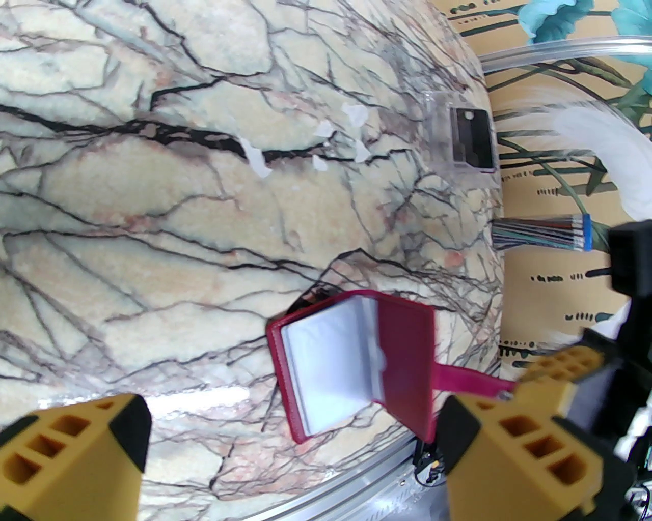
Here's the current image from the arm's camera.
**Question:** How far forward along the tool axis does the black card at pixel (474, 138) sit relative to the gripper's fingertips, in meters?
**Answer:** That'd be 0.314 meters.

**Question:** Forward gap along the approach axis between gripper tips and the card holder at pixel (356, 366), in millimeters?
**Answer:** The card holder at pixel (356, 366): 119 millimeters.

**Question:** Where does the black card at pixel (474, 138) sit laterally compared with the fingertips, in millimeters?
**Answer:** Just about 241 millimeters right.

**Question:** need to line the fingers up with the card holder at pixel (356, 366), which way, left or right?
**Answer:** That's right.

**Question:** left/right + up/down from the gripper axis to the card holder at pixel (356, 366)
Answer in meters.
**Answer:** Move the gripper 0.057 meters right and 0.111 meters down.

